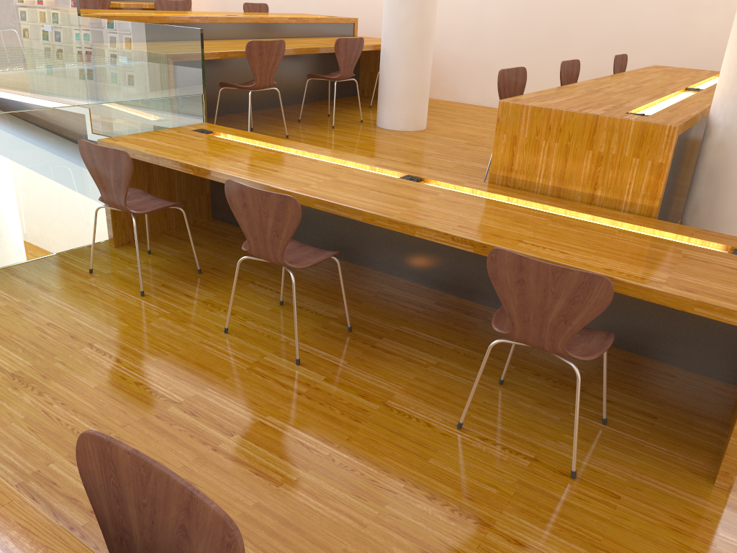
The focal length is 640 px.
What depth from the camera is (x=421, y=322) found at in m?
2.98

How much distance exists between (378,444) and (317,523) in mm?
404

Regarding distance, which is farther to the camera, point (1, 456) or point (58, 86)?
point (58, 86)

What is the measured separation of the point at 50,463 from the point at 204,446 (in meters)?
0.46

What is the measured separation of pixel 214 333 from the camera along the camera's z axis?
2779mm

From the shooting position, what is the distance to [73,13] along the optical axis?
4.25 meters

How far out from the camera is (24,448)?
2.04m

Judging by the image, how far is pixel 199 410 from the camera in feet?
7.43

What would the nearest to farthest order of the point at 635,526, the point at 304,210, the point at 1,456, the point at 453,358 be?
the point at 635,526
the point at 1,456
the point at 453,358
the point at 304,210

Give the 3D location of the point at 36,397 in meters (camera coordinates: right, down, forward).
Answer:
(-1.19, 0.43, 2.28)

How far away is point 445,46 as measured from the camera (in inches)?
268

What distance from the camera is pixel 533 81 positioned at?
21.0ft

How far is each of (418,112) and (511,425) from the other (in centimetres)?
351

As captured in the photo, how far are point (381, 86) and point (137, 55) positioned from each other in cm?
197

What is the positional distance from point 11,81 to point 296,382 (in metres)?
3.85

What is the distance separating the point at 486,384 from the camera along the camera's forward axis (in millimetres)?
2527

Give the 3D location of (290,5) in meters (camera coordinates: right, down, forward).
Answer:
(-0.95, -3.30, 7.77)

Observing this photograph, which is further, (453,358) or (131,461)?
(453,358)

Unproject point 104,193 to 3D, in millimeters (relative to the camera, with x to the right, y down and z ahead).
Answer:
(-1255, -395, 3036)

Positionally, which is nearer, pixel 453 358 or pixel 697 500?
pixel 697 500

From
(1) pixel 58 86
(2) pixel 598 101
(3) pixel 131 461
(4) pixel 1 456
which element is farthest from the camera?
(1) pixel 58 86

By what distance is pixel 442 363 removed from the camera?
2.65 metres

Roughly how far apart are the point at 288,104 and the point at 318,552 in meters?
5.03
